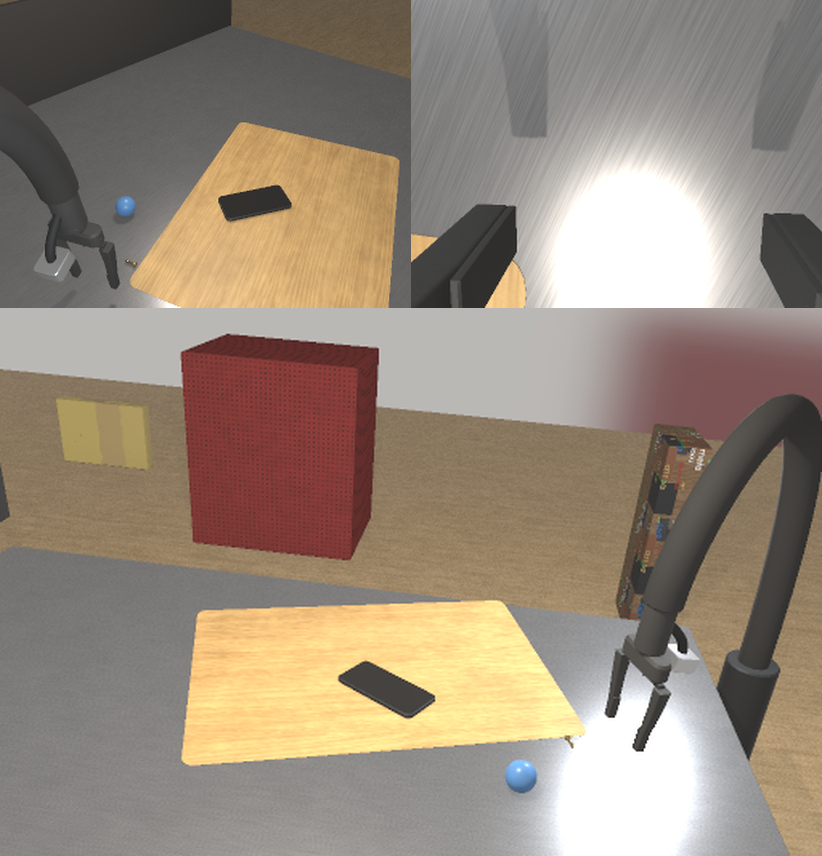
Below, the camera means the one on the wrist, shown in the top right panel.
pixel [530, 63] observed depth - 14 centimetres
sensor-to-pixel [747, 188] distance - 15 centimetres
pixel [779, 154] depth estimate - 14 centimetres
